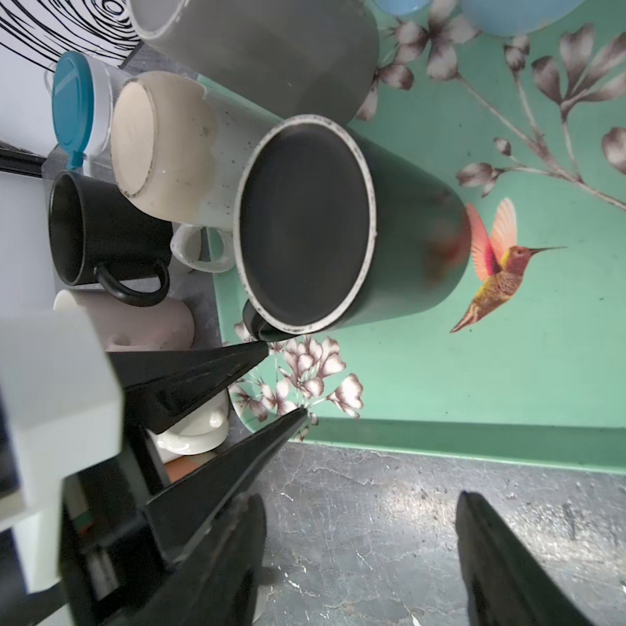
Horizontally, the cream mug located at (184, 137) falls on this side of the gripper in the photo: left
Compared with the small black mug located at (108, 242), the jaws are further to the right in the image.
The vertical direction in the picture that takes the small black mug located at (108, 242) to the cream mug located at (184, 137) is up.
